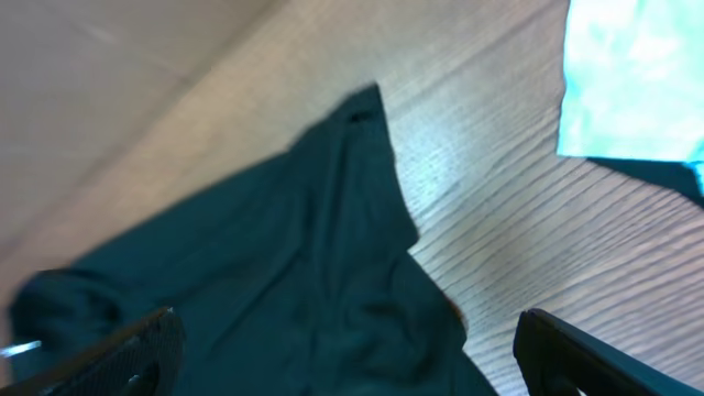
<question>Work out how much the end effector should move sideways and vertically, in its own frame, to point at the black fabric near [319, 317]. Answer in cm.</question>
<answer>left by 3.0 and down by 18.2</answer>
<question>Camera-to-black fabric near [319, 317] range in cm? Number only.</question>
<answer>35.0</answer>
